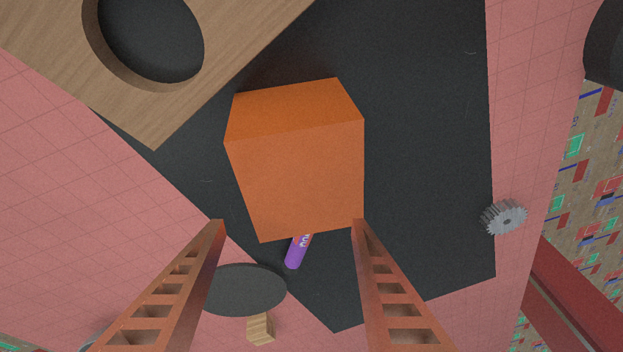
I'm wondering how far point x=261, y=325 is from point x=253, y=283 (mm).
66 millimeters
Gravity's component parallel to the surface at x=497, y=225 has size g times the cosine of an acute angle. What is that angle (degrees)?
90 degrees
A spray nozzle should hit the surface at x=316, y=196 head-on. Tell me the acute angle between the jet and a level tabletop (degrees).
90 degrees
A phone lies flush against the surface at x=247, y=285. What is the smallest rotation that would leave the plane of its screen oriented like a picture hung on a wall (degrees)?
90 degrees
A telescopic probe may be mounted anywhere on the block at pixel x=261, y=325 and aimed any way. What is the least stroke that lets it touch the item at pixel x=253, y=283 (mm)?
5 millimeters
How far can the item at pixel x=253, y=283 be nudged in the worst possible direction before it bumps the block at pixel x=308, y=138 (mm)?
95 millimeters
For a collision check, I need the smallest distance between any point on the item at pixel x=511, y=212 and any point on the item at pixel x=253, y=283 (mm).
196 millimeters
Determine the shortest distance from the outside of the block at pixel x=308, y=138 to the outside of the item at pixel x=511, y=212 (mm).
151 millimeters
